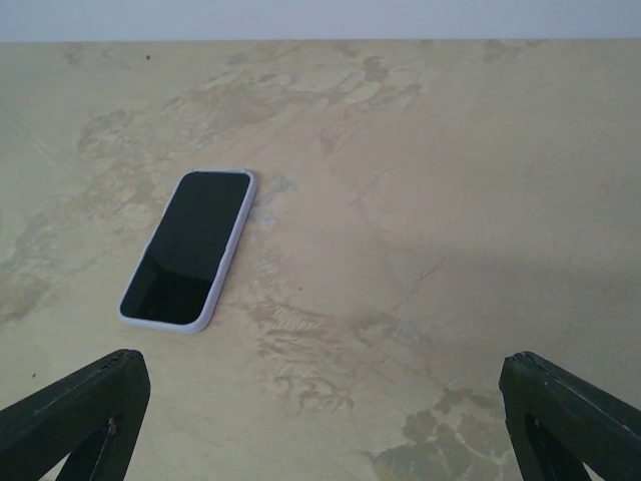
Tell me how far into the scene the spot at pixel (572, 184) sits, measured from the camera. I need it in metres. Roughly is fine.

0.30m

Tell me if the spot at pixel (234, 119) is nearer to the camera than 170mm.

no

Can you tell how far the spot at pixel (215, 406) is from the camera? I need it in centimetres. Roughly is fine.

25cm

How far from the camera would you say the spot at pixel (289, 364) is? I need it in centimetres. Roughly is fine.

26cm

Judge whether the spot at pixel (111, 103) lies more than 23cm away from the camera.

yes

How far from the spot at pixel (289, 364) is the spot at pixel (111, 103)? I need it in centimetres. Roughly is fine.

41cm

